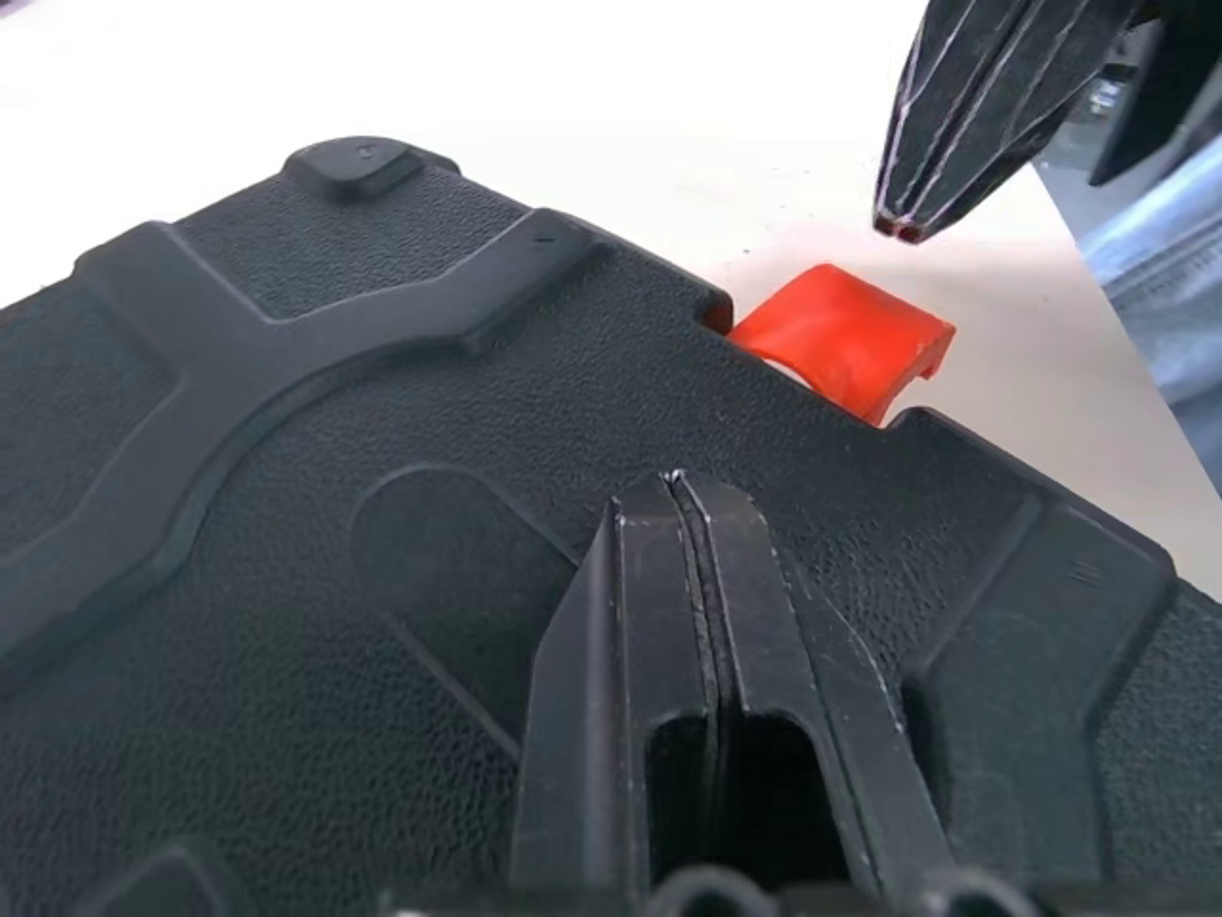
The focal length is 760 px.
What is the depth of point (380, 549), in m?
0.100
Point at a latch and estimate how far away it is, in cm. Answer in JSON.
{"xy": [841, 344], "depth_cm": 12.5}
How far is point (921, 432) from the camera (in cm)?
11.3
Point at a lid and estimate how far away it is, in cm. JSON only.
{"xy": [384, 440], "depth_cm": 11.1}
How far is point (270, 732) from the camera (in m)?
0.085
